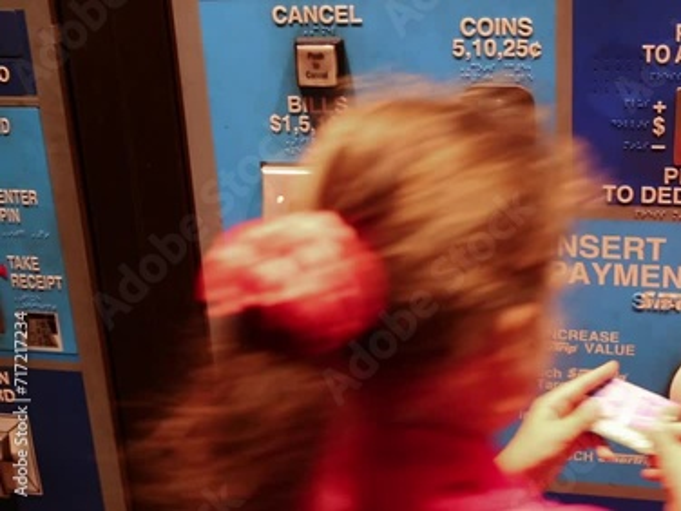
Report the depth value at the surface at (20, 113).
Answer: 1509 mm.
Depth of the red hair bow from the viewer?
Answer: 1029 mm.
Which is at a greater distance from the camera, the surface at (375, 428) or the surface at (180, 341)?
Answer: The surface at (180, 341).
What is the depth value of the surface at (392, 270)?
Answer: 1049 mm.
